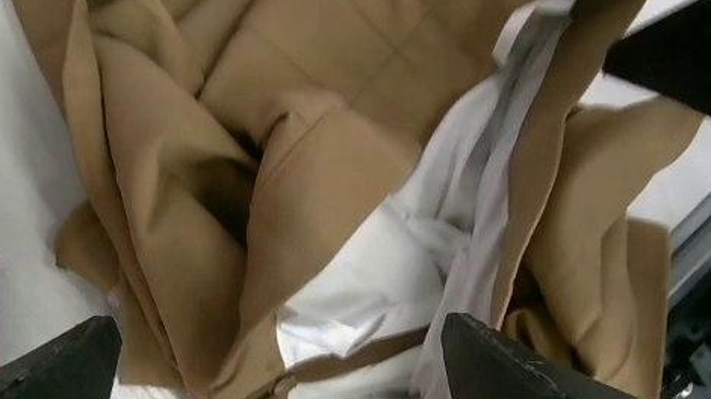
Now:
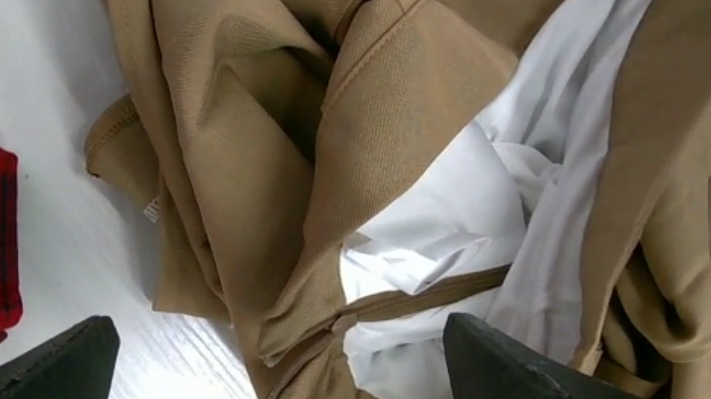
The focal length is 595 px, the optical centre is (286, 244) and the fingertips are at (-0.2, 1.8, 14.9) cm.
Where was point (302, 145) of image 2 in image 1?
[238, 236]
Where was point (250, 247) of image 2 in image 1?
[198, 324]
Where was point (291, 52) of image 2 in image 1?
[224, 160]
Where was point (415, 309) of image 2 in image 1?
[349, 368]
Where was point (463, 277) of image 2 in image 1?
[388, 338]
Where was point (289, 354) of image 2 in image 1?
out of view
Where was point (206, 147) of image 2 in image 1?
[156, 242]
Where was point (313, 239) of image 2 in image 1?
[249, 313]
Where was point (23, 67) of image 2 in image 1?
out of view
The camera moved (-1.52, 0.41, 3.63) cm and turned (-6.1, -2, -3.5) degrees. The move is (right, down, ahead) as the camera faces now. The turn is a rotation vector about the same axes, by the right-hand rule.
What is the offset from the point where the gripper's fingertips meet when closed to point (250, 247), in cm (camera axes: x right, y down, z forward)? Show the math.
Same point in image 1: (198, 324)
Lens distortion: small
Corrected for the turn = (198, 324) rotated by (6.1, 2, 3.5) degrees = (217, 255)
Parallax in x = 217 - 250 = -33 px
Pixels from centre = 217 - 286 = -69 px
Depth = (focal length * move right - pixels from centre * move ahead) / parallax = (595 * (-1.52) - (-69) * 3.63) / (-33) = (-904.4 - (-250.47)) / (-33) = -653.93 / (-33) = 19.8 cm
Right of the camera = (x - centre x) * depth / focal length = (250 - 286) * 19.8 / 595 = -1.2 cm
Down from the camera = (y - centre y) * depth / focal length = (247 - 244) * 19.8 / 595 = 0.1 cm
From the fingertips = (right, down, depth) - fingertips = (-1.2, 0.1, 19.8) - (-0.2, 1.8, 14.9) = (-1.0, -1.7, 4.9) cm
Between the fingers? no
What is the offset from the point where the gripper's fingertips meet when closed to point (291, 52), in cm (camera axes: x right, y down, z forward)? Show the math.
Same point in image 1: (224, 160)
Lens distortion: small
Corrected for the turn = (224, 160) rotated by (6.1, 2, 3.5) degrees = (251, 91)
Parallax in x = 251 - 291 = -40 px
Pixels from centre = 251 - 286 = -35 px
Depth = (focal length * move right - pixels from centre * move ahead) / parallax = (595 * (-1.52) - (-35) * 3.63) / (-40) = (-904.4 - (-127.05)) / (-40) = -777.35 / (-40) = 19.4 cm
Right of the camera = (x - centre x) * depth / focal length = (291 - 286) * 19.4 / 595 = 0.2 cm
Down from the camera = (y - centre y) * depth / focal length = (52 - 244) * 19.4 / 595 = -6.3 cm
From the fingertips = (right, down, depth) - fingertips = (0.2, -6.3, 19.4) - (-0.2, 1.8, 14.9) = (0.4, -8.1, 4.5) cm
Between the fingers? no
